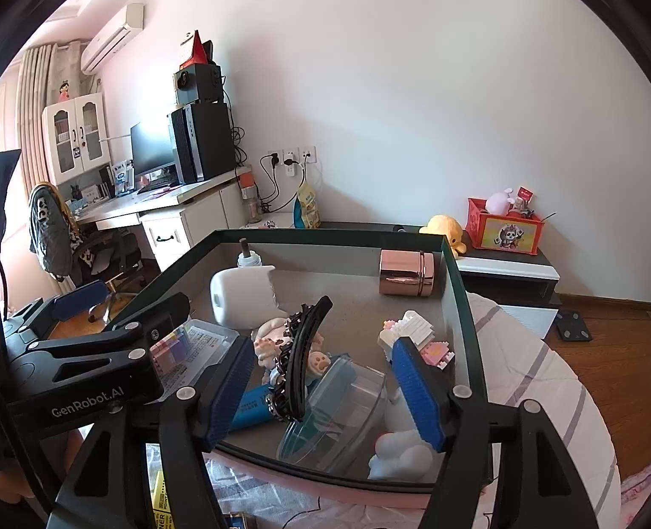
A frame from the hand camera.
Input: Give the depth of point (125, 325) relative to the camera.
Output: Approximately 95 millimetres.
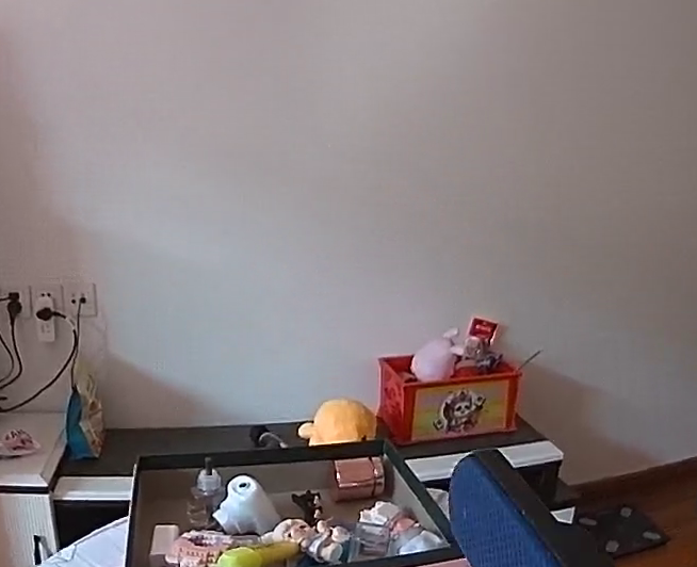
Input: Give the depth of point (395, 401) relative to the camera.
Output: Approximately 1592 millimetres.
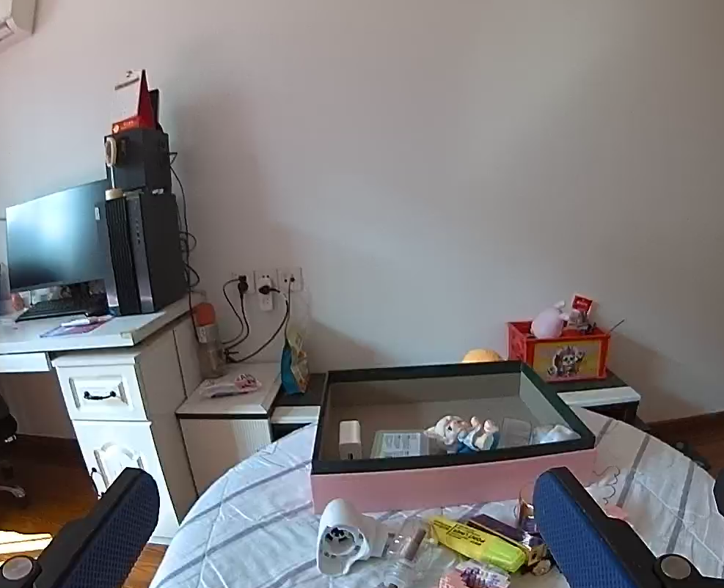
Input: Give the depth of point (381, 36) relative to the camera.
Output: Approximately 1414 millimetres.
